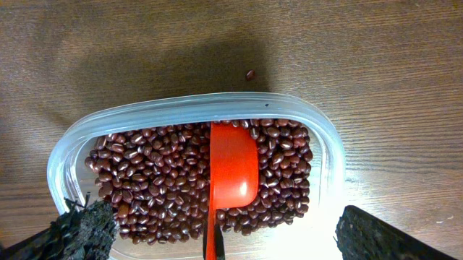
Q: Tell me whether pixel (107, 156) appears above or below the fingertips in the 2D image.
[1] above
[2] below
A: 1
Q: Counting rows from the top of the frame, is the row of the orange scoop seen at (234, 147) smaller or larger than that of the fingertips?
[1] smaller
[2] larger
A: 1
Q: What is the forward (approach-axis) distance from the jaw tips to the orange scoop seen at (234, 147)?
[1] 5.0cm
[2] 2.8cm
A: 1
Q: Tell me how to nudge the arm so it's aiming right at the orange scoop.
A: 0.3cm to the right and 0.4cm up
